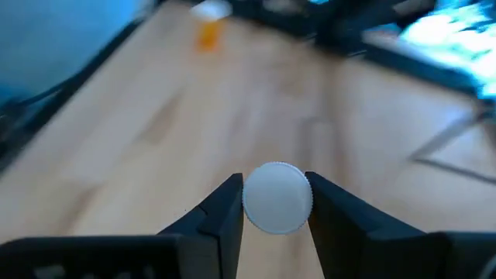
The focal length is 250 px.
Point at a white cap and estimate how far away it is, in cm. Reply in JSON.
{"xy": [277, 198], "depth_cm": 9.0}
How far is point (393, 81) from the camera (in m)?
0.519
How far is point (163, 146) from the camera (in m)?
0.311
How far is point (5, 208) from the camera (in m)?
0.233
